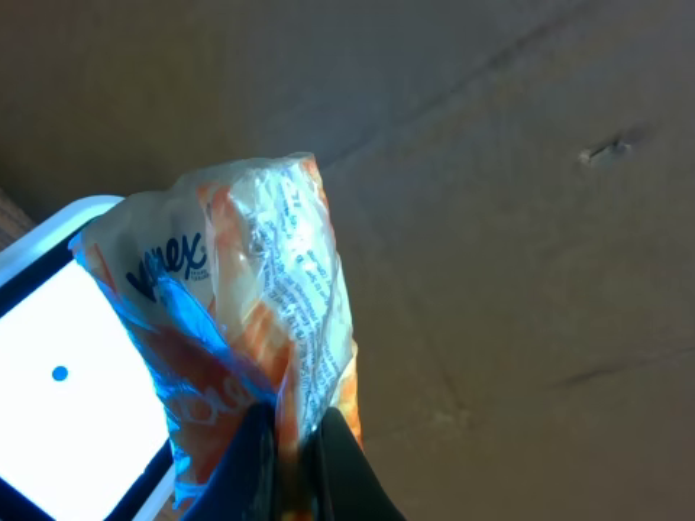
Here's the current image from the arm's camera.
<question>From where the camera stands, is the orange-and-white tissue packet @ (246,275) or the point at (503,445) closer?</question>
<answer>orange-and-white tissue packet @ (246,275)</answer>
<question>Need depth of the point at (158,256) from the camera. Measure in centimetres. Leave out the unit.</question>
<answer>9</answer>
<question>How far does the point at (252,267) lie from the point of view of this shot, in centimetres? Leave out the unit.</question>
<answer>9</answer>
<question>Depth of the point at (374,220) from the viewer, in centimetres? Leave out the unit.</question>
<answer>21</answer>
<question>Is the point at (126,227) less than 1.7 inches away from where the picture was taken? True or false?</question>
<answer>false</answer>
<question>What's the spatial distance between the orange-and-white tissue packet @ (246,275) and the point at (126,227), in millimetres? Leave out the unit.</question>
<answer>26</answer>
